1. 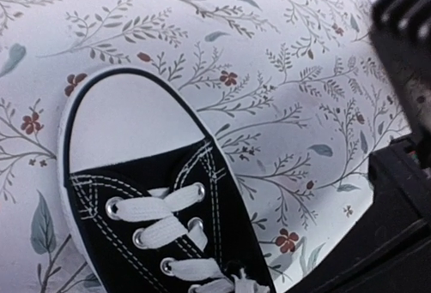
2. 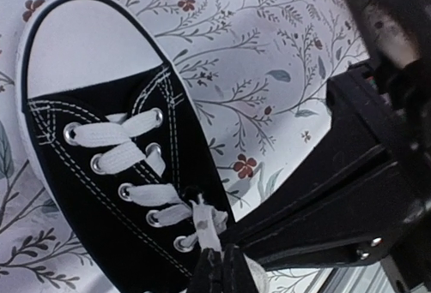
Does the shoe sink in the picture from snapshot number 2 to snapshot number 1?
Yes.
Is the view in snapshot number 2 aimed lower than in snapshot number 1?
Yes.
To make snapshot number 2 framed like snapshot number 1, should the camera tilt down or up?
Up.
